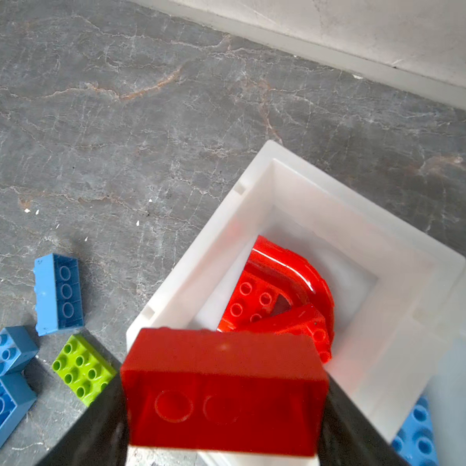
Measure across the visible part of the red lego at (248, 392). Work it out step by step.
Actual span ≈ 6.2 cm
Endpoints: (122, 384), (325, 397)
Span in the image = √((325 - 122)² + (397 - 384)²) = 203 px
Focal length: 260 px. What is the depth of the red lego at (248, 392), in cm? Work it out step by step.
Distance from the camera = focal length · actual span / span in the image = 260 · 6.2 / 203 = 7.9 cm
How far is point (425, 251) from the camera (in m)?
0.131
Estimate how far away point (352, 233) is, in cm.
16.4
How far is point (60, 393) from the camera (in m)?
0.235
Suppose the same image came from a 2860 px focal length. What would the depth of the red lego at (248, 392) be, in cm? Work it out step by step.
Distance from the camera = focal length · actual span / span in the image = 2860 · 6.2 / 203 = 87.3 cm
